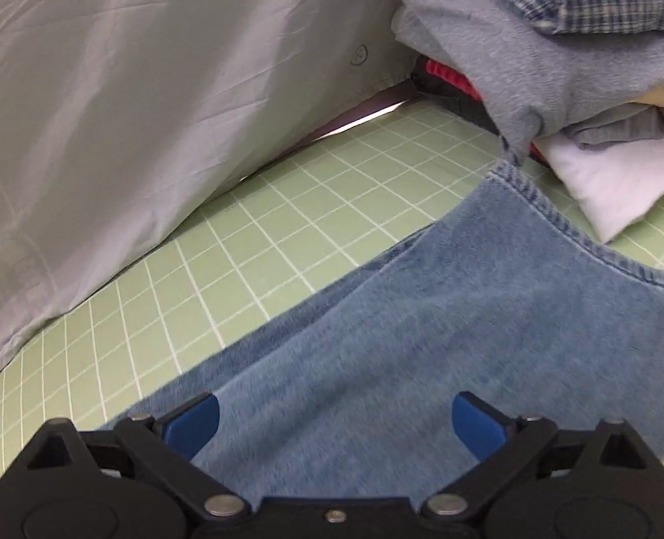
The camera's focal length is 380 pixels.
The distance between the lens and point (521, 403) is 18 cm.
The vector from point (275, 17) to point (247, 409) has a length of 32 cm.
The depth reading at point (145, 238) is 35 cm.
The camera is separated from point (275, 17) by 28 cm.
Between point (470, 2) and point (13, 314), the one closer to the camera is point (470, 2).
